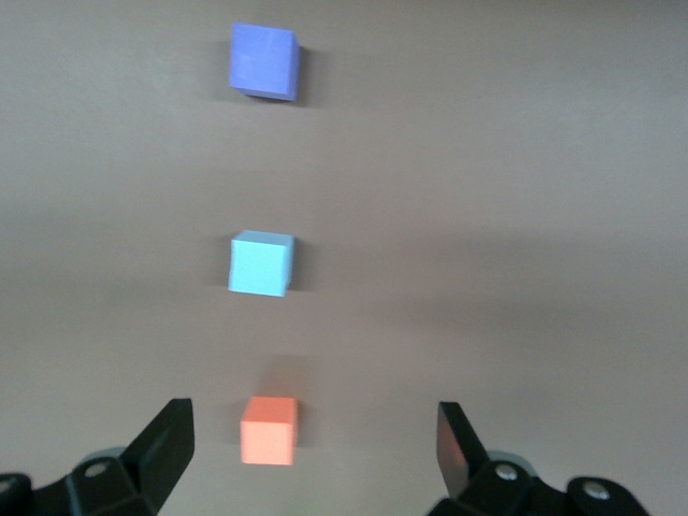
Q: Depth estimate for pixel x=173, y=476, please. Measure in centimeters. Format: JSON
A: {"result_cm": 13.3}
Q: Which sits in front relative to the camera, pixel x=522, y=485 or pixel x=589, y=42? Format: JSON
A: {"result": "pixel x=522, y=485"}
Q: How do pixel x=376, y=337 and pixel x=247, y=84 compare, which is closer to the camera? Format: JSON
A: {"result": "pixel x=247, y=84"}
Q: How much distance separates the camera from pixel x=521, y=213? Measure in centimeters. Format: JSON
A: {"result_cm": 51.6}
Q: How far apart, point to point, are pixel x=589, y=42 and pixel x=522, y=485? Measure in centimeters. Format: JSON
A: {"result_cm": 52.9}
